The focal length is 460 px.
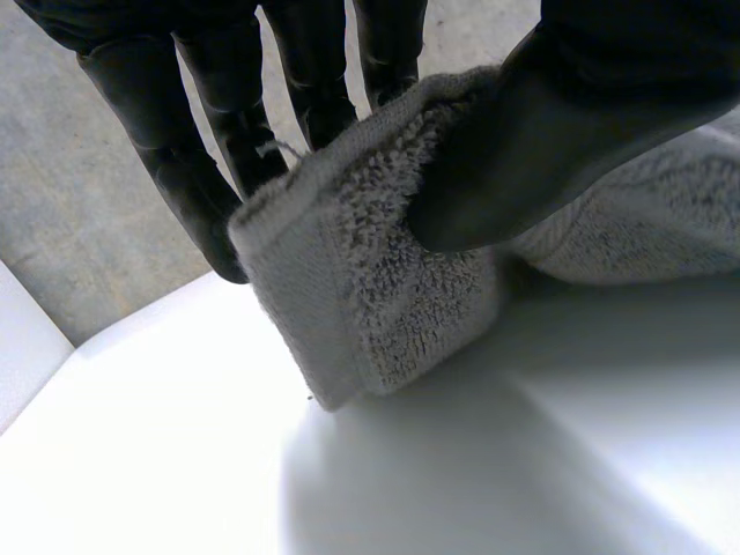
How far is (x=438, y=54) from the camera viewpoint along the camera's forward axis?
743 mm

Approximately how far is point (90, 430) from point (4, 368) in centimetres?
25.1

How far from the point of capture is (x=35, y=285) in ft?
2.010

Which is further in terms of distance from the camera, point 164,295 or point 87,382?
point 164,295

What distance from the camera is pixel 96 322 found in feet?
2.136

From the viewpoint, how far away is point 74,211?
0.608 metres

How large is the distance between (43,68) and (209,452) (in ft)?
1.835

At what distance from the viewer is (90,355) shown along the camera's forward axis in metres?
0.569

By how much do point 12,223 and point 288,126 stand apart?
0.390 m

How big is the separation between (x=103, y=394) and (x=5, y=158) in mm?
358

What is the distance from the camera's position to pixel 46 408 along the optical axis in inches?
18.59

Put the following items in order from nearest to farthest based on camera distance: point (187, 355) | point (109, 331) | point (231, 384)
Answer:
point (231, 384)
point (187, 355)
point (109, 331)

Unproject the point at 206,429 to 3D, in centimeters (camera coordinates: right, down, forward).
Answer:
(-10.9, 9.8, 29.8)

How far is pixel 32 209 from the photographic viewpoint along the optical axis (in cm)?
59.0

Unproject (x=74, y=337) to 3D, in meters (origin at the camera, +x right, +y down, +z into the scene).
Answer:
(-0.426, 0.080, 0.646)

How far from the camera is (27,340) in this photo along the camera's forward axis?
57.6cm

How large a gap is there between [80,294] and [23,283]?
6.7 cm

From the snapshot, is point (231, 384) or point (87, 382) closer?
point (231, 384)

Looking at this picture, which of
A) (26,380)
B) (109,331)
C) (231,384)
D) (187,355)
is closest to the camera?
(231,384)

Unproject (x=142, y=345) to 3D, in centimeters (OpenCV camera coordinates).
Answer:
(-25.8, 7.2, 51.0)

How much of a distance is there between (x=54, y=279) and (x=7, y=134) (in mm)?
190

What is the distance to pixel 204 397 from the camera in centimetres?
34.0

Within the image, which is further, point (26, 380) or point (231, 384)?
point (26, 380)
